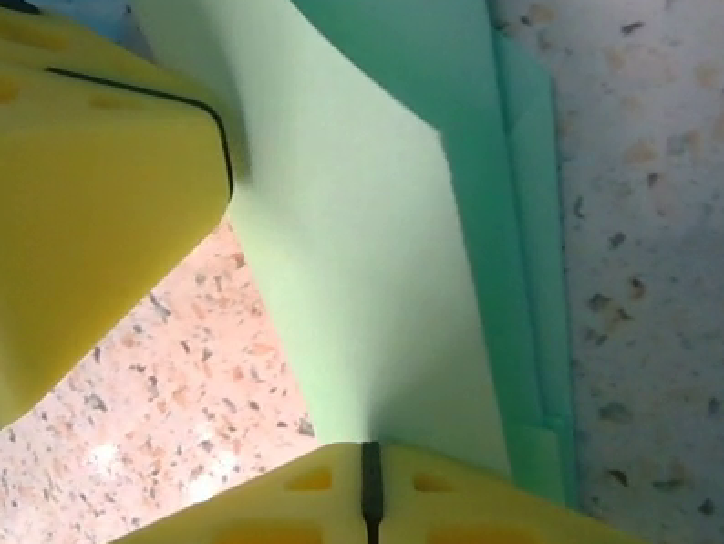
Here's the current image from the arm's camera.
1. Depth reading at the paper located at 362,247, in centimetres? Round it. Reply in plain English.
Somewhere near 9cm.
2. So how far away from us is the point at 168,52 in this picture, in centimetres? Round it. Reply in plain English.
Roughly 10cm from the viewpoint.
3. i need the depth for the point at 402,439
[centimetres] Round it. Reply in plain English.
Estimated at 9cm.
